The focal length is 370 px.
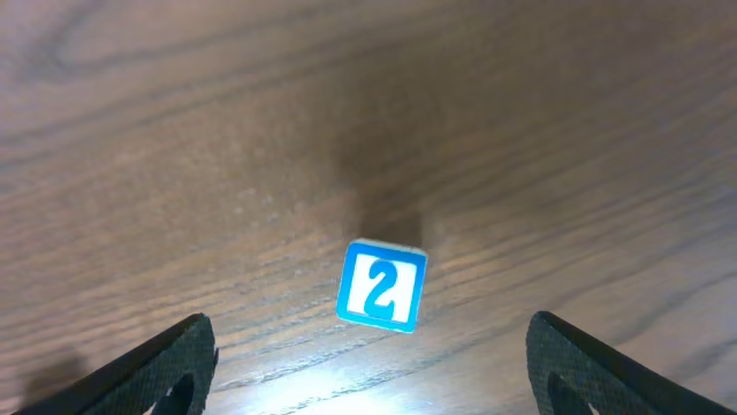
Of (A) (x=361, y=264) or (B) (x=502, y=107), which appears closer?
(A) (x=361, y=264)

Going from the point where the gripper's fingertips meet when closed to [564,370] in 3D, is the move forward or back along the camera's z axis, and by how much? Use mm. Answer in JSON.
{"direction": "back", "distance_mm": 23}

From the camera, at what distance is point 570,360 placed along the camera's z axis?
2.76 inches

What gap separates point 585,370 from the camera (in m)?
0.066

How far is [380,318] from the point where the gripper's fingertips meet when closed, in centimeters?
4.0

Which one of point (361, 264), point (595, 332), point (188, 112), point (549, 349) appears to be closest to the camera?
point (549, 349)

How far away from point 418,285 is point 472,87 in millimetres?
93

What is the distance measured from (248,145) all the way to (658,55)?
7.33 inches

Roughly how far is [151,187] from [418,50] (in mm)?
141

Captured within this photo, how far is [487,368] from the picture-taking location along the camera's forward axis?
0.160 meters

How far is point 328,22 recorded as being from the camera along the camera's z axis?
0.572 feet

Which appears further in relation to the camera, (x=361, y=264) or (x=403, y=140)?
(x=403, y=140)

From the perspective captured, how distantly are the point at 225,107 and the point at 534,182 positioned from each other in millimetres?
145

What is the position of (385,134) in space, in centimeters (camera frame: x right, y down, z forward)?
(0.9, -3.2, 16.9)

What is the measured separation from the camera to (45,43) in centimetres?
18.6

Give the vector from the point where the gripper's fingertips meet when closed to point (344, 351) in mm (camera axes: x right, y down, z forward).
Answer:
(-9, 29, 71)

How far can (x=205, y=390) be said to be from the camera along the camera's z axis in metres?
0.093

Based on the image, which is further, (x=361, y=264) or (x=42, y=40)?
(x=42, y=40)

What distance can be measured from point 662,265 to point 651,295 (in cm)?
1.4

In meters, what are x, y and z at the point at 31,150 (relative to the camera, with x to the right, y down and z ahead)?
(-0.166, -0.028, 0.184)

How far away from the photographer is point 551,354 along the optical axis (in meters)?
0.077

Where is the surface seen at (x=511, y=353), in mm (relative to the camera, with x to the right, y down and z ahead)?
(63, 63, 159)

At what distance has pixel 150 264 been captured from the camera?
0.175 meters

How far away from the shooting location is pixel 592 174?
0.527 feet

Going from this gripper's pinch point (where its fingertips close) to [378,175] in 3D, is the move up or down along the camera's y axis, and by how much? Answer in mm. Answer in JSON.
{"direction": "up", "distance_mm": 48}

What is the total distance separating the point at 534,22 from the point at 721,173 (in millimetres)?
101

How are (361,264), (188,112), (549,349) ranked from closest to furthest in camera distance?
1. (549,349)
2. (361,264)
3. (188,112)
